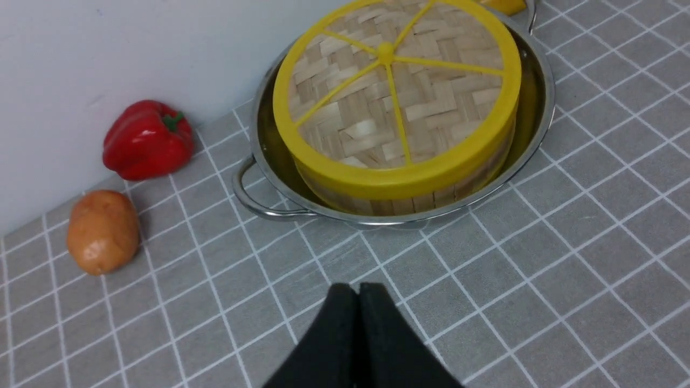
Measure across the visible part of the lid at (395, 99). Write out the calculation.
Physical span ≈ 21.0 cm
Edge pixels: (274, 99), (516, 99)
Span in pixels = 516 - 274 = 242 px
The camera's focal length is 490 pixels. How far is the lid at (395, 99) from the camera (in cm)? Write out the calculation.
Distance from the camera = focal length * physical span / span in pixels = 490 * 21.0 / 242 = 42.5 cm
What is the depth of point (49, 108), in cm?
47.9
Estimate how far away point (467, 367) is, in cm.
37.2
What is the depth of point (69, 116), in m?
0.494
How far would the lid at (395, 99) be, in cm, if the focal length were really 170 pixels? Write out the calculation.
Distance from the camera = focal length * physical span / span in pixels = 170 * 21.0 / 242 = 14.8 cm
